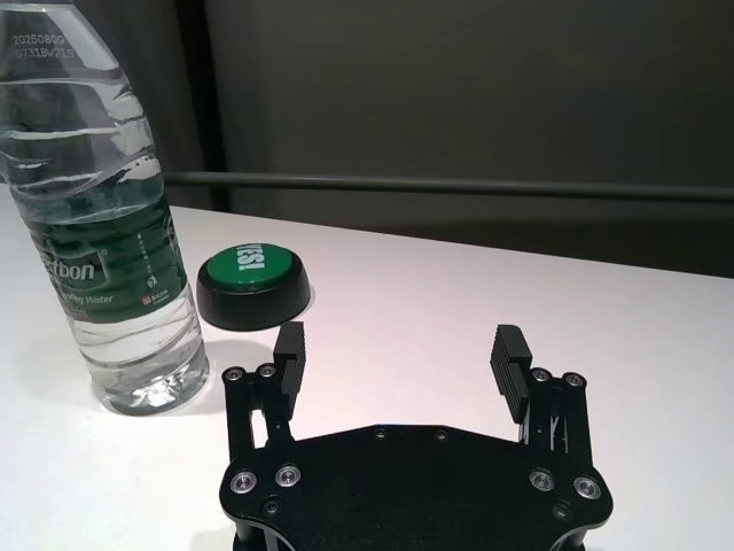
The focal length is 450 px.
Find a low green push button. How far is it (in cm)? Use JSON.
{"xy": [254, 286], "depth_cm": 32.2}
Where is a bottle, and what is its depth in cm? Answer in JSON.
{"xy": [80, 167], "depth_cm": 18.4}
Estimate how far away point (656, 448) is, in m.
0.243
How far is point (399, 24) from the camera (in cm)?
78.9
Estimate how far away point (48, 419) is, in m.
0.260
